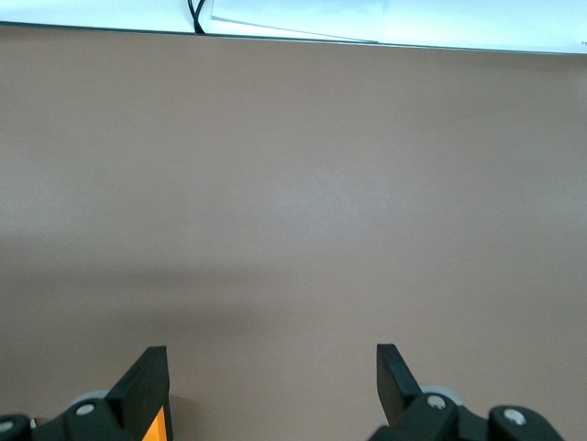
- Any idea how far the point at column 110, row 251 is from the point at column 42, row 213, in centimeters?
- 12.6 cm.
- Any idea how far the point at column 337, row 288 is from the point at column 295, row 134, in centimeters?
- 27.3 cm.
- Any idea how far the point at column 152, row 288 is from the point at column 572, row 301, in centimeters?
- 73.8 cm.
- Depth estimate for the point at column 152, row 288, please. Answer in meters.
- 0.589 m.
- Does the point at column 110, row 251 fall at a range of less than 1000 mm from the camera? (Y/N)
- Y.
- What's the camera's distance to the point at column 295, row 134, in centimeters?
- 60.5 cm.
